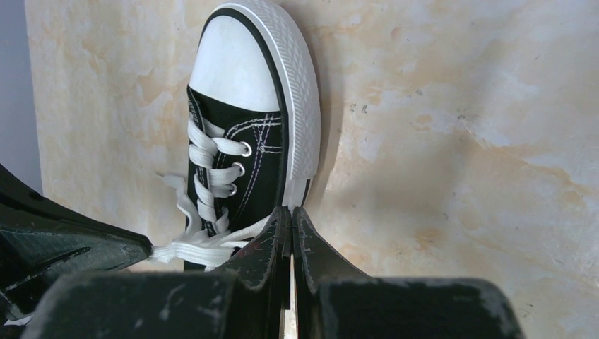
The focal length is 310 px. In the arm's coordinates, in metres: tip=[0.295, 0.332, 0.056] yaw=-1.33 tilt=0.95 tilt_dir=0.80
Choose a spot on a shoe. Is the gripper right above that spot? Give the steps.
Shoe: at (252, 88)
Where the gripper would land: (333, 200)
Error right in the image ≈ -0.026 m
Error up in the image ≈ 0.062 m
Image right, in the arm's axes = (cos(yaw), sin(yaw)) = (cos(-1.33), sin(-1.33)) = (0.238, -0.971)
Image up, in the arm's axes = (-sin(yaw), cos(yaw)) = (0.971, 0.238)
Move = error right * image right + error up * image up = -0.026 * (0.238, -0.971) + 0.062 * (0.971, 0.238) = (0.054, 0.040) m
Goal = tip + move = (0.295, 0.332) + (0.054, 0.040) = (0.349, 0.372) m
Length of the move = sqrt(0.054^2 + 0.040^2) = 0.067 m
Lined up (within 0.02 m)? 0.067 >= 0.02, so no
